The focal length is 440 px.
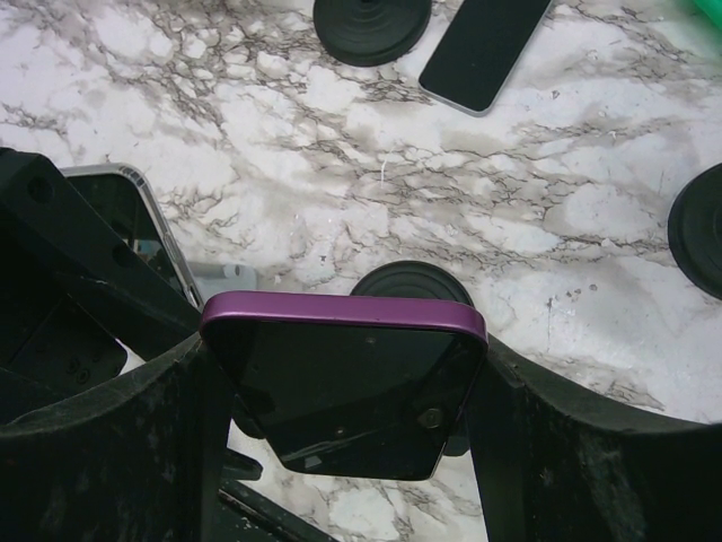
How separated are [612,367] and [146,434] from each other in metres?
0.35

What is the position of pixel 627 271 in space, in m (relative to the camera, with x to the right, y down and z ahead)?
(0.206, -0.002, 0.344)

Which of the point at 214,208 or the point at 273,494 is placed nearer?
the point at 273,494

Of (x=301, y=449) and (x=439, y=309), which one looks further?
(x=301, y=449)

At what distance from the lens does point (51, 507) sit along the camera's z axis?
0.198 ft

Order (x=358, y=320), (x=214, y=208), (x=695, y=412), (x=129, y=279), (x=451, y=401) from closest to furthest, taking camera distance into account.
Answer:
1. (x=358, y=320)
2. (x=451, y=401)
3. (x=129, y=279)
4. (x=695, y=412)
5. (x=214, y=208)

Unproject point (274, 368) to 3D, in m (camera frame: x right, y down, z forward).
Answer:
(-0.023, 0.025, 0.116)

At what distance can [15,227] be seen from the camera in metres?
0.13

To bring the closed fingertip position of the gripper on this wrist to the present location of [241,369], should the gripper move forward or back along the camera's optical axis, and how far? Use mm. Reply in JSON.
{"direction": "back", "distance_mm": 31}

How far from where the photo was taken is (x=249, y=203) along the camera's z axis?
1.373ft

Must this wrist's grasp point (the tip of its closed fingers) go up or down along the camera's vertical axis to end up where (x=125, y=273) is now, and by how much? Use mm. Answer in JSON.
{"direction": "up", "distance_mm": 20}

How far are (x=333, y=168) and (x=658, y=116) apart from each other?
27.3cm

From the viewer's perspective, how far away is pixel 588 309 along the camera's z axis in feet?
1.14

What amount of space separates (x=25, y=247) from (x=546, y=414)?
15.5 centimetres

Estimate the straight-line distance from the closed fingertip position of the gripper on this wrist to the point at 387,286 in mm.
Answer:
216

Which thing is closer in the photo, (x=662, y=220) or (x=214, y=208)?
(x=662, y=220)

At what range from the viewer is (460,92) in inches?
15.03

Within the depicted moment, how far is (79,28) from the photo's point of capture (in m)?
0.49

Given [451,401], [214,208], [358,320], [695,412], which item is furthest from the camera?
[214,208]

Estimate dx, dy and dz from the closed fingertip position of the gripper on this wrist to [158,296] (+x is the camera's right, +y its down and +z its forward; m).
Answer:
(-0.069, -0.011, 0.010)

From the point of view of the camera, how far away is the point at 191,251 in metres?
0.42

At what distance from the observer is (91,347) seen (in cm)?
17.4

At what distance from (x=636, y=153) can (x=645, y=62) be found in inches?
3.09

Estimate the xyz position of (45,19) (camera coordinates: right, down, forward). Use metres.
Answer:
(-0.367, -0.293, 0.504)

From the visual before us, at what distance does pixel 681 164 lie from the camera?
0.35 m

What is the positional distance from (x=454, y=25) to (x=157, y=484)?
419 millimetres

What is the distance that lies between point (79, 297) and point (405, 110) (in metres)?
0.32
